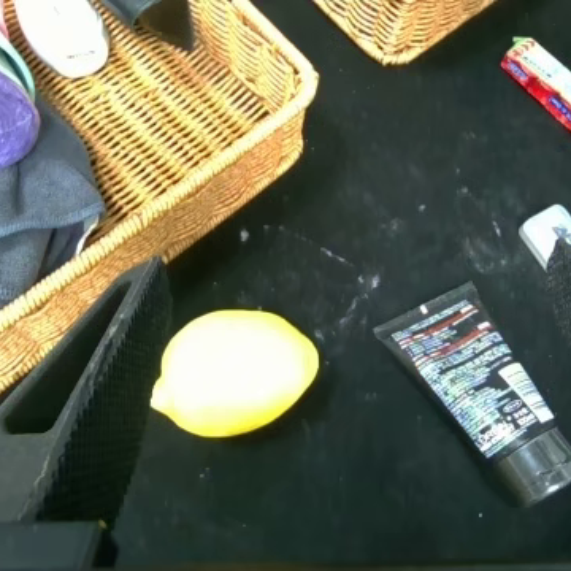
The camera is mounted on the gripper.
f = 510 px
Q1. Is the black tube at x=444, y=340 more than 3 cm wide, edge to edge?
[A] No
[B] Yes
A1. B

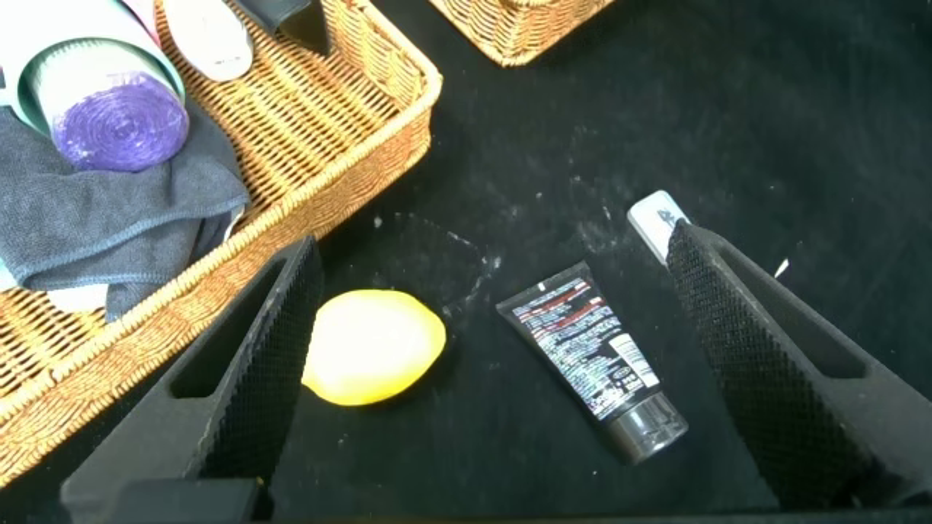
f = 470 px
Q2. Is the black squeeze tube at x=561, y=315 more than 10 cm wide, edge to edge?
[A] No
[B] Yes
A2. A

